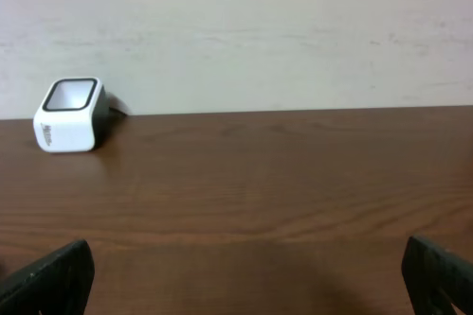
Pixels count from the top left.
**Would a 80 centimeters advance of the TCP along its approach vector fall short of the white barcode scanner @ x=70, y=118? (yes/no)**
No.

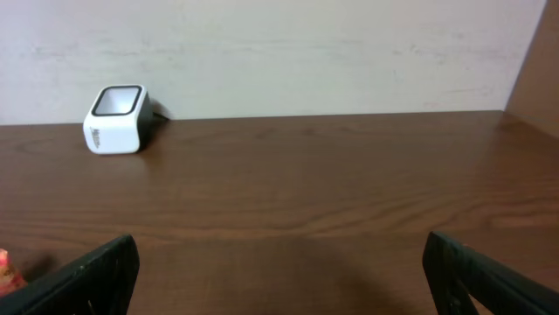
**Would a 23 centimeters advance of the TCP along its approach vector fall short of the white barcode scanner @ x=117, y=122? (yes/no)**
Yes.

